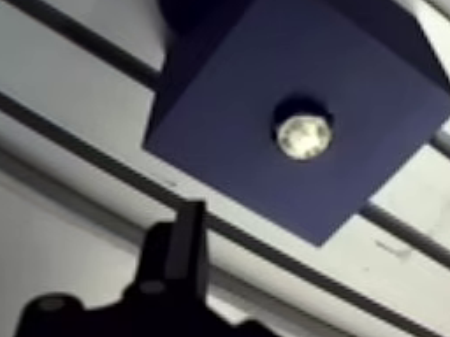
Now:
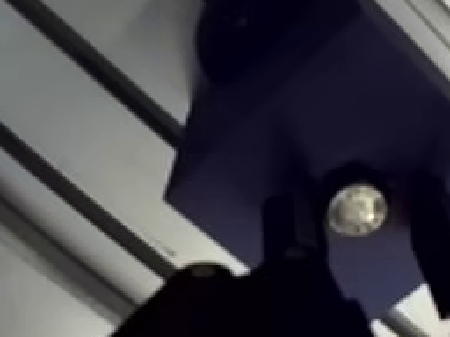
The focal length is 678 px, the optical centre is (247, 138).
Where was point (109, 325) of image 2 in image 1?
[129, 255]
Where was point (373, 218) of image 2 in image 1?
[319, 142]
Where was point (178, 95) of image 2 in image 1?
[152, 47]
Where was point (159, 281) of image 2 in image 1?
[164, 210]
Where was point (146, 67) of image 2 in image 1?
[120, 27]
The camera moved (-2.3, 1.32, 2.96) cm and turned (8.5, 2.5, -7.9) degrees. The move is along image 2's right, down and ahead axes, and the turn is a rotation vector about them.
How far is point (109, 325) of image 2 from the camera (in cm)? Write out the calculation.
In image 1: (129, 255)
Lens distortion: too large to triangulate
Depth by eye ≈ 28.2 cm
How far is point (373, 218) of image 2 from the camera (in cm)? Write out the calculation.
In image 1: (319, 142)
Lens distortion: small
Without the rotation = (319, 142) rotated by (-8.5, -2.5, 7.9) degrees = (282, 251)
Disparity in x = 282 - 373 = -91 px
Pixels from centre = 282 - 247 = 35 px
Depth = (focal length · move right - pixels from centre · move ahead) / disparity = (678 · (-2.3) - 35 · 2.96) / (-91) = (-1559.4 - 103.6) / (-91) = -1663 / (-91) = 18.3 cm
